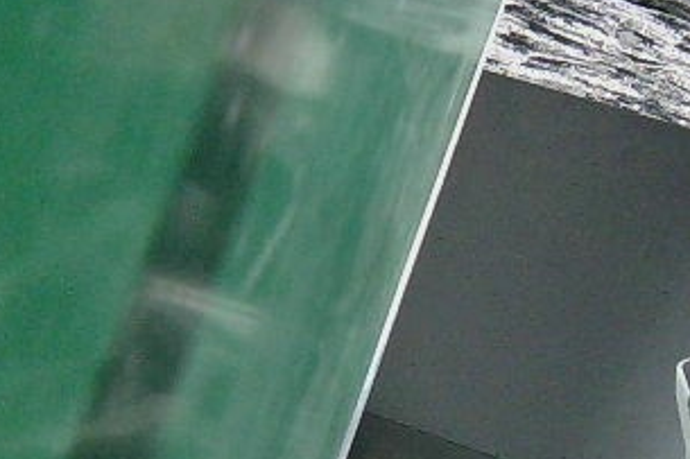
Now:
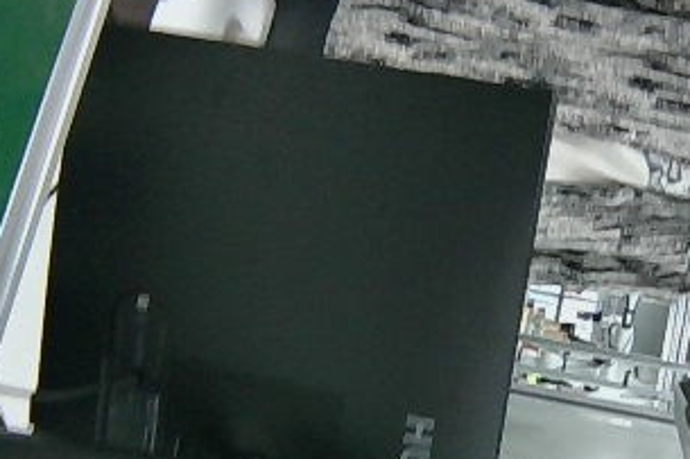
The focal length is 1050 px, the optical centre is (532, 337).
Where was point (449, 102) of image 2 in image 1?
[662, 150]
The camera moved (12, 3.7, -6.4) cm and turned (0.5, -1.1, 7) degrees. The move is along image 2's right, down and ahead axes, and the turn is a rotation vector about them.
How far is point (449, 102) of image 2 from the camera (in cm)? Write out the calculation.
Match in image 1: (662, 150)
Lens distortion: small
Without the rotation = (662, 150) rotated by (-0.5, 1.1, -7) degrees = (659, 143)
Disparity in x = 659 - 449 = 210 px
Pixels from centre = 659 - 532 = 127 px
Depth = (focal length * move right - pixels from centre * move ahead) / disparity = (1050 * 12 - 127 * (-6.4)) / 210 = (12600 - (-812.8)) / 210 = 13412.8 / 210 = 63.9 cm
